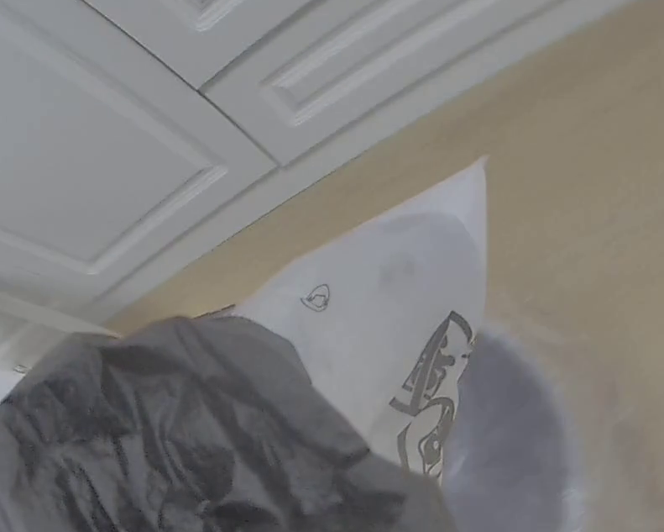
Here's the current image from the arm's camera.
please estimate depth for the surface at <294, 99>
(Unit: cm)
Around 52.5 centimetres
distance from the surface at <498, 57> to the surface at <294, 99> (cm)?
Around 29.1 centimetres
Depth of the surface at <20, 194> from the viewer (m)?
Around 0.464 metres
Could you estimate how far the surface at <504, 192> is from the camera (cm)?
Around 55.1 centimetres
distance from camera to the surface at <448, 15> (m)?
Around 0.496 metres
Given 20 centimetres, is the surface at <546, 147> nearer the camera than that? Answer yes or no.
No
